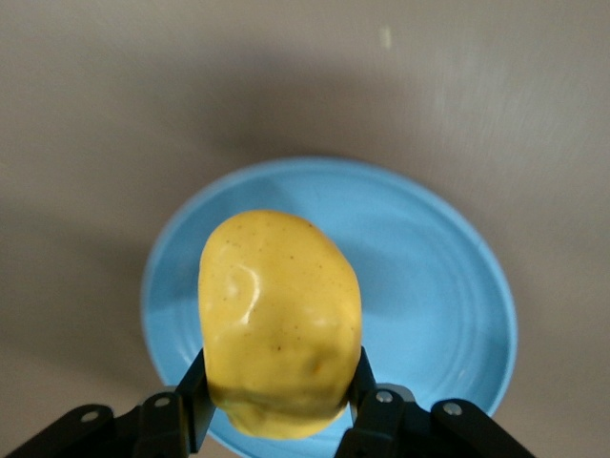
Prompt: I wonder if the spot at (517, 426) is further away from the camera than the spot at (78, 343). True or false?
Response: false

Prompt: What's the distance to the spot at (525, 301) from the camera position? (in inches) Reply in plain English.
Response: The camera is separated from the spot at (525, 301) by 8 inches.

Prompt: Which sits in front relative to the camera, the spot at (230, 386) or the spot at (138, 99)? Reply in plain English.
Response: Of the two, the spot at (230, 386) and the spot at (138, 99), the one nearest the camera is the spot at (230, 386).

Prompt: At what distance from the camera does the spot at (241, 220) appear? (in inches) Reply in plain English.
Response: From where the picture was taken, the spot at (241, 220) is about 5 inches away.

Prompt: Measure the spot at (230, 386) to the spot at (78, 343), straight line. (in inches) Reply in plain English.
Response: Taking depth into account, the spot at (230, 386) and the spot at (78, 343) are 7 inches apart.

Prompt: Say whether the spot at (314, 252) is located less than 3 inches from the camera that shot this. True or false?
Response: false

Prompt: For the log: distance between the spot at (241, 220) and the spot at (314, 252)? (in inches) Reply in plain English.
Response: The Euclidean distance from the spot at (241, 220) to the spot at (314, 252) measures 1 inch.

